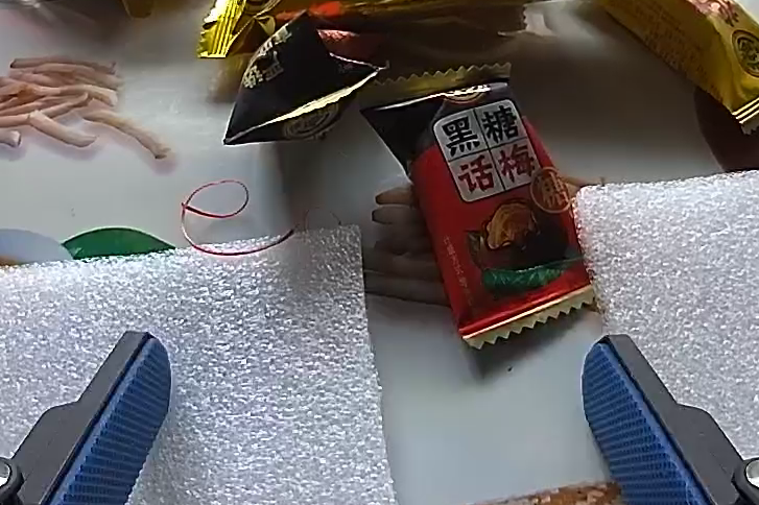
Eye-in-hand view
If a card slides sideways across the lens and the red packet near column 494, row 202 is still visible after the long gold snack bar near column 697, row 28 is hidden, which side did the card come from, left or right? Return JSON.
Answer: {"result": "right"}
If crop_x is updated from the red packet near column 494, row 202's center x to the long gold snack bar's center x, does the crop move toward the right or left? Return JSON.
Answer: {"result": "right"}
